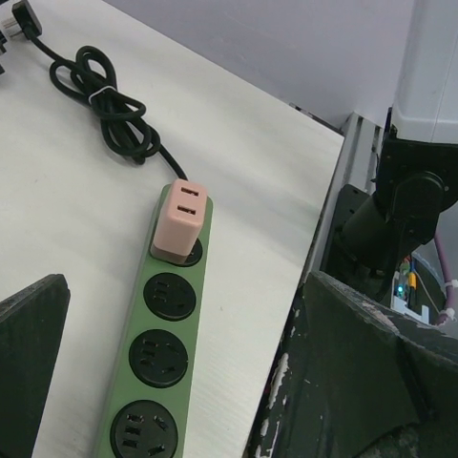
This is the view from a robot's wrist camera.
If the green power strip swapped spots with whatever lies at the centre of the frame, would the green power strip head left or right?

right

After turning this image 90 degrees to the right, is the green power strip in the top or bottom half?

top

